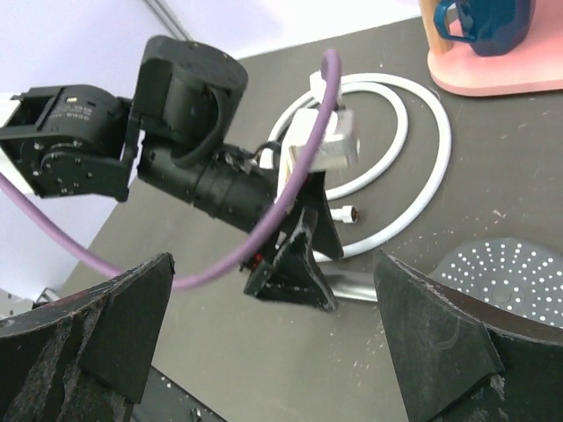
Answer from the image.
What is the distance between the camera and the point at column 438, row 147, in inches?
17.3 inches.
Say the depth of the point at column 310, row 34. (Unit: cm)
77.9 centimeters.
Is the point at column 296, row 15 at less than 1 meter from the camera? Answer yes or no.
Yes.
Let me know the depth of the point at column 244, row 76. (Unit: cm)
23.8 centimeters.
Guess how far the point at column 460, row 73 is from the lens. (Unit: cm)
45.3 centimeters.
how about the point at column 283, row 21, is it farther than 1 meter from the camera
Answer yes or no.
No.
